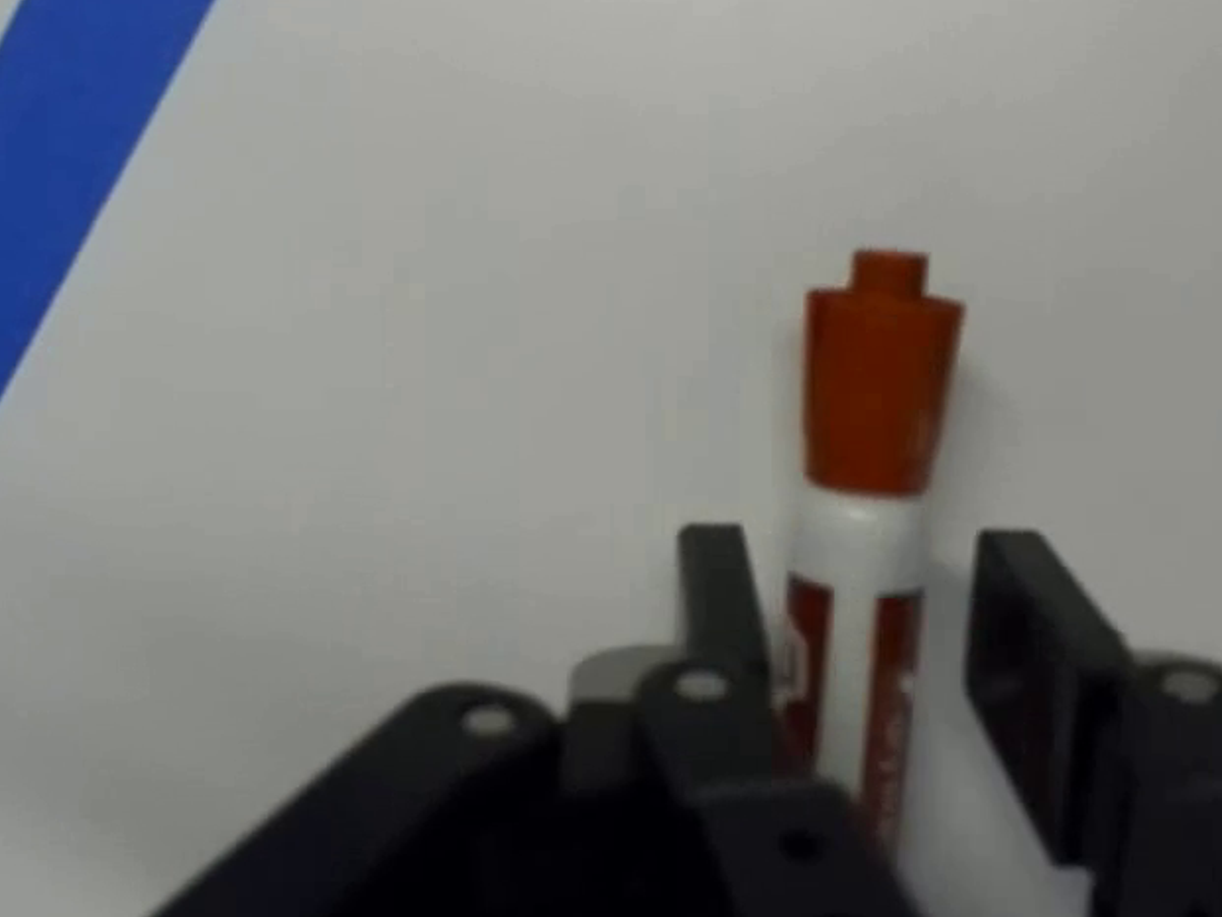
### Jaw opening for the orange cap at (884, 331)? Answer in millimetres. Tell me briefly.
The estimated width of the orange cap at (884, 331) is 16 millimetres.

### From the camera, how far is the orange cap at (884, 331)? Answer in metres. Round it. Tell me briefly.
Along the camera's viewing axis, the orange cap at (884, 331) is 0.16 metres out.

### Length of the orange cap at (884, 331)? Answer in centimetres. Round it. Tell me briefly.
From one end to the other, the orange cap at (884, 331) is roughly 3 centimetres.

